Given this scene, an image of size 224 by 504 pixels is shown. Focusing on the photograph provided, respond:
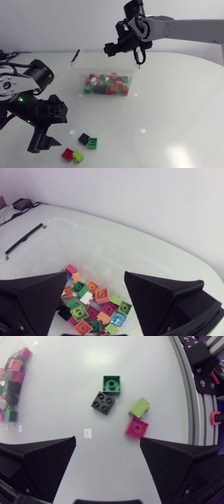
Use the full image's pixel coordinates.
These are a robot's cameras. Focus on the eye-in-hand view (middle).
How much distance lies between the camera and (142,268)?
16.8 cm

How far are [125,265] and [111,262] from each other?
2.7 centimetres

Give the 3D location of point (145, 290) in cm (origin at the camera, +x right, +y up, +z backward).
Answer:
(2.6, -2.9, -7.4)

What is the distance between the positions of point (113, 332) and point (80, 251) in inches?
8.14

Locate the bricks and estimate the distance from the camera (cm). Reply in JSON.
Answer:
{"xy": [86, 297], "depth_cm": 24.4}

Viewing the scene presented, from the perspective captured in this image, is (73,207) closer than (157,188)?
No

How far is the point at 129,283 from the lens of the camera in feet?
0.329

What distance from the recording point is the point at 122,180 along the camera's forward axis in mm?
357

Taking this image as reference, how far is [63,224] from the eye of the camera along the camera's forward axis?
206 millimetres

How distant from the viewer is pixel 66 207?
22.88 inches

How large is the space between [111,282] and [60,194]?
1.943ft

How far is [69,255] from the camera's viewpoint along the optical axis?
0.269 metres

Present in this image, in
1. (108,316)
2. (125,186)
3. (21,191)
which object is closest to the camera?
(108,316)

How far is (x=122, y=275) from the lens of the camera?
201mm

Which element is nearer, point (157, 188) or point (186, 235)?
point (157, 188)

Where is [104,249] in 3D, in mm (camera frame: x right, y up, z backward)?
(-13, 5, -187)

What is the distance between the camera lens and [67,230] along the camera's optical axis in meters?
0.210

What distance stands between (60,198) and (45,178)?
0.189 meters
